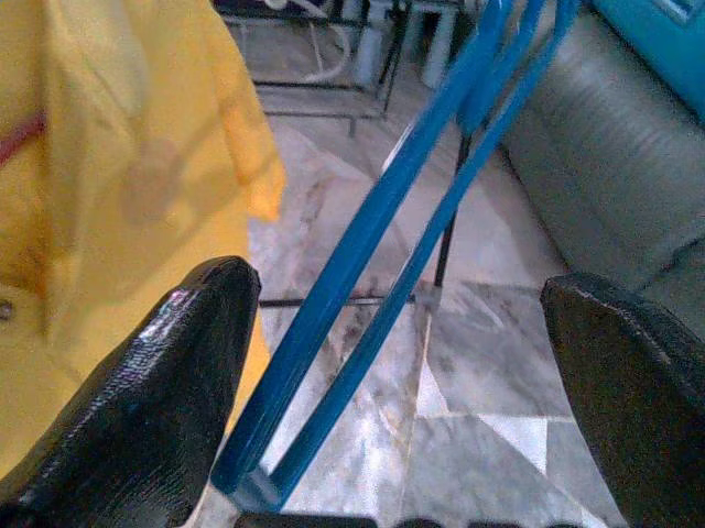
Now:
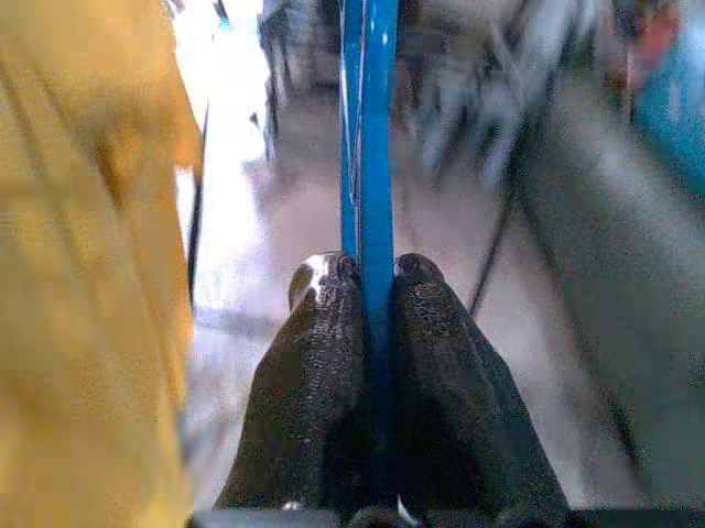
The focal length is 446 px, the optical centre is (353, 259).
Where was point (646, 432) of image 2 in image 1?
hidden
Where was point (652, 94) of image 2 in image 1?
out of view
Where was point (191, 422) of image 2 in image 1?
hidden
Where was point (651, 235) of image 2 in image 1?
[616, 134]
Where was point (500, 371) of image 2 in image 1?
on the gripper
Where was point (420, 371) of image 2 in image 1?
on the gripper
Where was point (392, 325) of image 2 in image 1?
on the gripper
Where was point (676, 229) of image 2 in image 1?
[641, 124]
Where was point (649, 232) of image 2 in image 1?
[613, 130]
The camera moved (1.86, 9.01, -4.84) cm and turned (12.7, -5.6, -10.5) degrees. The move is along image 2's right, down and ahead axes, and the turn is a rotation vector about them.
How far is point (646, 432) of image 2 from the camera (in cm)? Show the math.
Same point in image 1: hidden, so can't triangulate
Depth ≈ 83.1 cm
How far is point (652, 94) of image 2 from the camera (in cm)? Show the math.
Same point in image 1: out of view, so can't triangulate
Depth ≈ 96.5 cm
